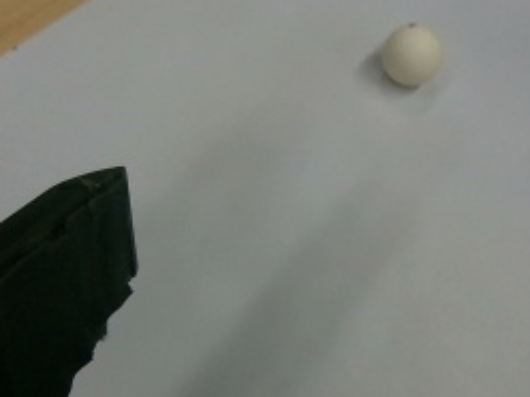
Q1. Check whether the width of the white printed ping-pong ball at (411,52) is under 2 centimetres. Return a boolean.
A1. false

Q2. How far from the camera would you say the white printed ping-pong ball at (411,52) is? Roughly is fine.
A2. 29 centimetres

